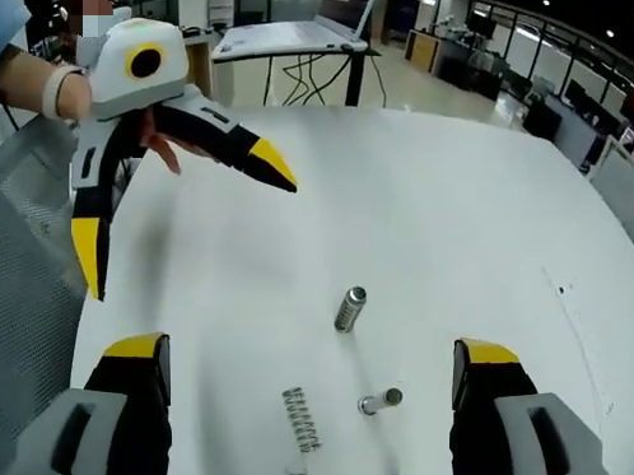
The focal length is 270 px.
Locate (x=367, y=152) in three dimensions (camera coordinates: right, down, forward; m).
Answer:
(0.080, -0.134, 0.405)

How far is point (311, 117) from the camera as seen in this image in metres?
0.468

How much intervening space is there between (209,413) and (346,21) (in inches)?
23.12

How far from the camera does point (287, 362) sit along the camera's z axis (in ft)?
0.646

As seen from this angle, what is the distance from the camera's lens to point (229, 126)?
0.621 ft

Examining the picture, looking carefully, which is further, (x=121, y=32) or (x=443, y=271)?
(x=443, y=271)

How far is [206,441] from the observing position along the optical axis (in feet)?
0.475

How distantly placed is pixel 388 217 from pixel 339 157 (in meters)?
0.130

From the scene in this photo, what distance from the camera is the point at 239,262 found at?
25.3cm

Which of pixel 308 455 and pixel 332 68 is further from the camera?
pixel 332 68

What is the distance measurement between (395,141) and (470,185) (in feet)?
0.494

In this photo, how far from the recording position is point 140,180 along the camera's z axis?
1.046 feet

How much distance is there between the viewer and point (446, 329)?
22.4 cm

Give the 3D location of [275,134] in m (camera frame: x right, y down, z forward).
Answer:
(-0.067, -0.169, 0.417)

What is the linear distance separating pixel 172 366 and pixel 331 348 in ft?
0.435

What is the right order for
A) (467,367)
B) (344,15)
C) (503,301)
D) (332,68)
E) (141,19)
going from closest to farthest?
(467,367) → (141,19) → (503,301) → (344,15) → (332,68)

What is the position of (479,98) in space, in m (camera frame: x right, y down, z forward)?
(2.735, -2.257, 3.460)

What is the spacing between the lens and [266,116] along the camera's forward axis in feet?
1.517

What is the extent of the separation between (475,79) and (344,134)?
4.751 metres

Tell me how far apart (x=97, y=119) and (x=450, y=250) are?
0.364 metres

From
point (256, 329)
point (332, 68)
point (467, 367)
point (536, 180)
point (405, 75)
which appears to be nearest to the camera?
point (467, 367)

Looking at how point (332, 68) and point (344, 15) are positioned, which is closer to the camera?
point (344, 15)

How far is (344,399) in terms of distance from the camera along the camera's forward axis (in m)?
0.181
